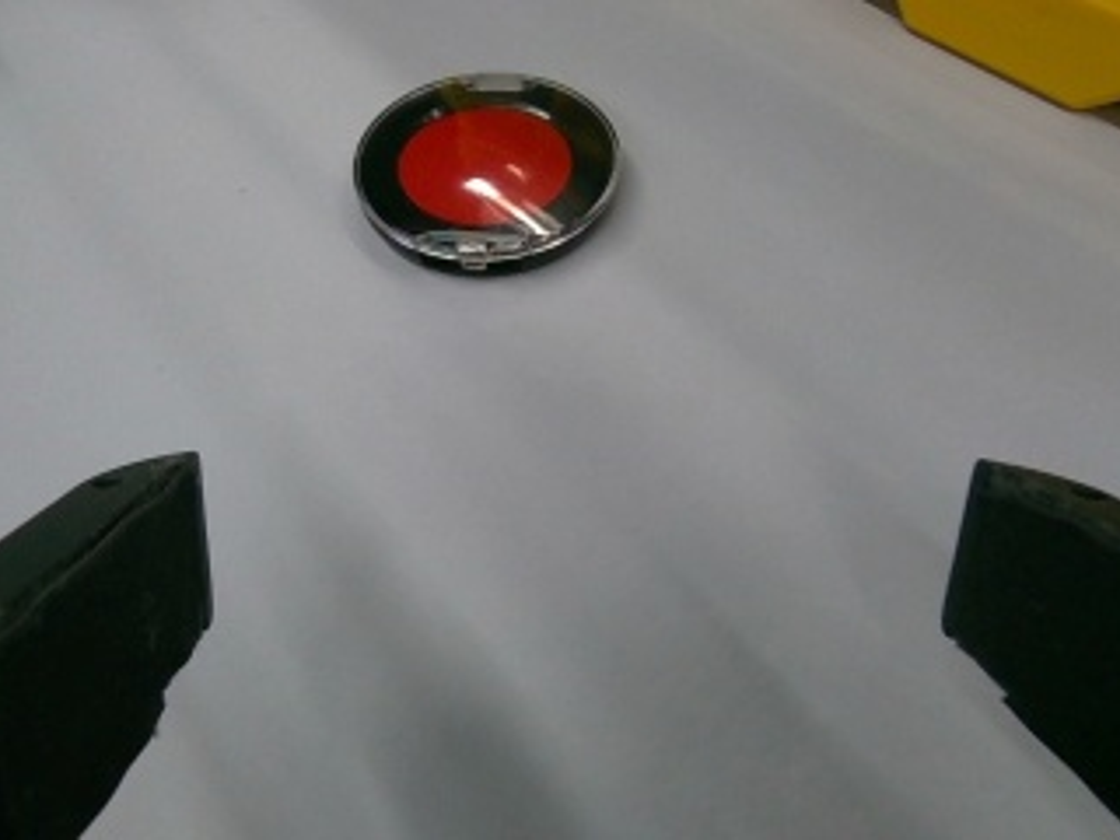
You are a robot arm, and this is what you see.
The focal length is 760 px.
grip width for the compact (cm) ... 6.1
